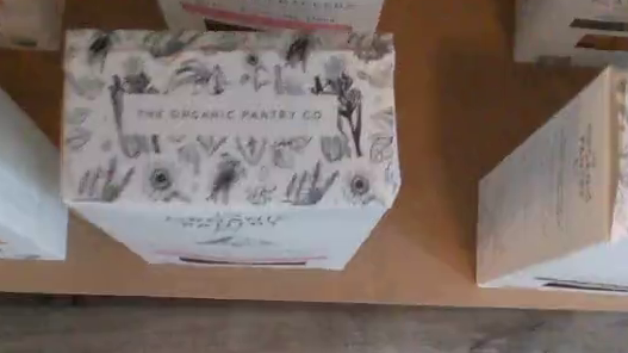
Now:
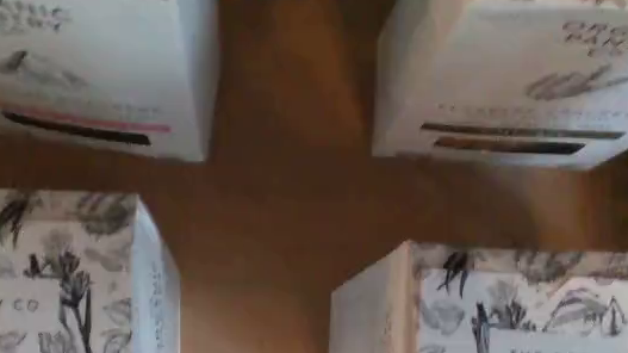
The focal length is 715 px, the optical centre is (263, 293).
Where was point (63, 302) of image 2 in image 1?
[340, 112]
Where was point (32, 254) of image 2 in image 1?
[317, 76]
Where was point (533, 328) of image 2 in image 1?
out of view
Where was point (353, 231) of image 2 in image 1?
[496, 127]
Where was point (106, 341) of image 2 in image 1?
[372, 143]
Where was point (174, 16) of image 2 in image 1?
out of view
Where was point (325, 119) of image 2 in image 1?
[471, 29]
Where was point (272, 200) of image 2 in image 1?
[423, 101]
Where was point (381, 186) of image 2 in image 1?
[522, 87]
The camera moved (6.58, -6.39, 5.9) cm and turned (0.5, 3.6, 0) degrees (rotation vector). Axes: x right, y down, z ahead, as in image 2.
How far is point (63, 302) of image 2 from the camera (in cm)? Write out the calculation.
Match in image 1: (340, 112)
Lens distortion: small
Without the rotation = (340, 112) rotated by (-0.5, -3.6, 0) degrees = (295, 119)
Disparity in x = 295 - 63 = 232 px
Pixels from centre = 295 - 263 = 32 px
Depth = (focal length * move right - pixels from centre * move ahead) / disparity = (715 * 6.58 - 32 * 5.9) / 232 = (4704.7 - 188.8) / 232 = 4515.9 / 232 = 19.5 cm
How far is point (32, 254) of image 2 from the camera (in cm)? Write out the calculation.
Match in image 1: (317, 76)
Lens distortion: small
Without the rotation = (317, 76) rotated by (-0.5, -3.6, 0) degrees = (272, 83)
Disparity in x = 272 - 32 = 240 px
Pixels from centre = 272 - 263 = 9 px
Depth = (focal length * move right - pixels from centre * move ahead) / disparity = (715 * 6.58 - 9 * 5.9) / 240 = (4704.7 - 53.1) / 240 = 4651.6 / 240 = 19.4 cm
